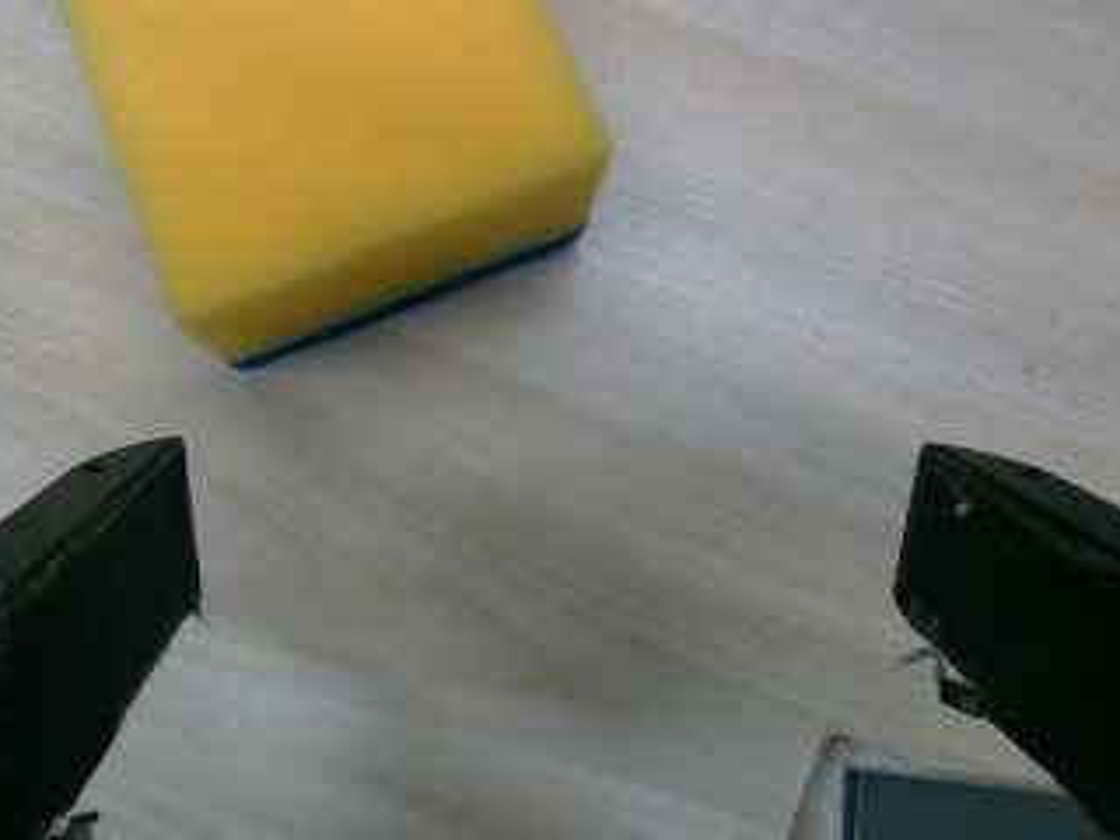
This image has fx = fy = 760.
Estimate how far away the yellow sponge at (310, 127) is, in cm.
11.4
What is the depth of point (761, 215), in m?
0.146
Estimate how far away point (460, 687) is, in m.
0.132
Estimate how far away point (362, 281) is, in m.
0.121
